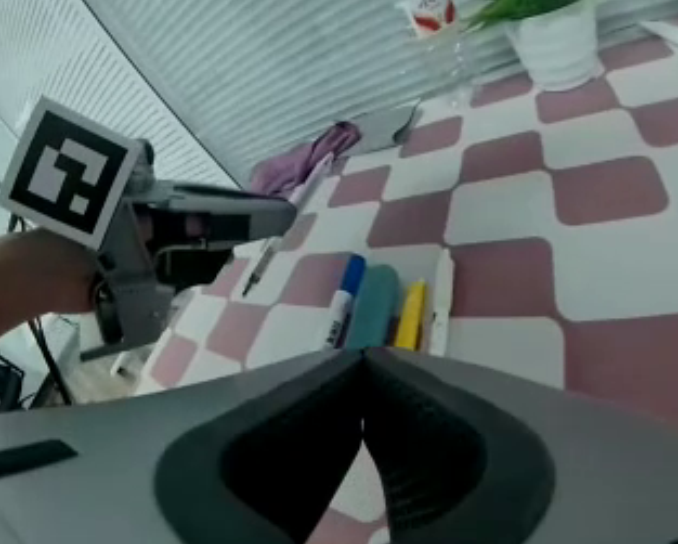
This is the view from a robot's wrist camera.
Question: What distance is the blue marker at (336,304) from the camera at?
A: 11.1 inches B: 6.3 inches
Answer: A: 11.1 inches

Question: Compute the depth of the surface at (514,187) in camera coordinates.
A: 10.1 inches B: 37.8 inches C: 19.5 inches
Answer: A: 10.1 inches

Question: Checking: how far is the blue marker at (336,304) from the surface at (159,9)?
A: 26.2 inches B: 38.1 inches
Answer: A: 26.2 inches

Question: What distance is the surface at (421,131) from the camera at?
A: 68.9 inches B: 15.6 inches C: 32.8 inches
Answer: B: 15.6 inches

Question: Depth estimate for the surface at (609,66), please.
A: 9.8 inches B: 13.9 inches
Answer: A: 9.8 inches

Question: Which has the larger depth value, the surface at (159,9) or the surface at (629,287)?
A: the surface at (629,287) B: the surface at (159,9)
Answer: B: the surface at (159,9)

